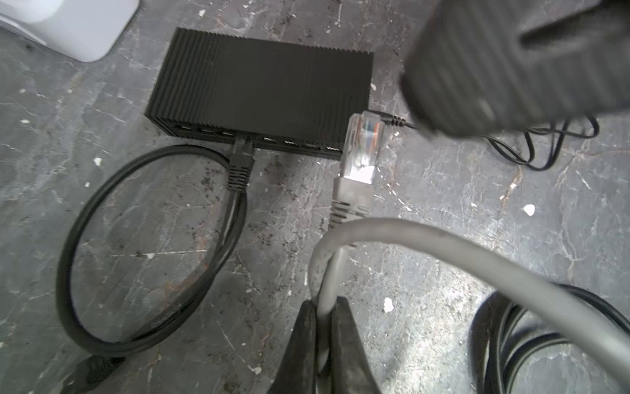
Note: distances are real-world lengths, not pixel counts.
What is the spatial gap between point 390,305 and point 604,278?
0.443ft

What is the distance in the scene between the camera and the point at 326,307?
85 mm

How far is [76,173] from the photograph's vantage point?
17.9cm

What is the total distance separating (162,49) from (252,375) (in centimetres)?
23.2

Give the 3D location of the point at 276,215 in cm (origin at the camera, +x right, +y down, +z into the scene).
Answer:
(-2.5, 1.1, 16.6)

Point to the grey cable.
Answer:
(333,269)

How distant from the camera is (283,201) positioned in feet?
0.55

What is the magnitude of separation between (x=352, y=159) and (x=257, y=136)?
0.303 feet

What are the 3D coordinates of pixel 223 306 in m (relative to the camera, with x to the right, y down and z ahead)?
(-0.056, 0.062, 0.157)

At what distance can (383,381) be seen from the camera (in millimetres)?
145

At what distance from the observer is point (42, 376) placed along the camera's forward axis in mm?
157

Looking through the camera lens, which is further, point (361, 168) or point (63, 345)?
point (63, 345)

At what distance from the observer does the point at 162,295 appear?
160 mm

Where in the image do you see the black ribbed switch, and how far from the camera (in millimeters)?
[264, 84], 157 millimeters

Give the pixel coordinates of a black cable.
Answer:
(241, 160)

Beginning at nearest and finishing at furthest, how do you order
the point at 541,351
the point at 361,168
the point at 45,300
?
1. the point at 361,168
2. the point at 541,351
3. the point at 45,300

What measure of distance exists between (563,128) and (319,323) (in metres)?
0.21

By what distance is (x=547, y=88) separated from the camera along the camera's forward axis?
3.8cm

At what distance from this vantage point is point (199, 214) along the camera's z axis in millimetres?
169

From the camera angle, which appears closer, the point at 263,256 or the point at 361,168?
the point at 361,168
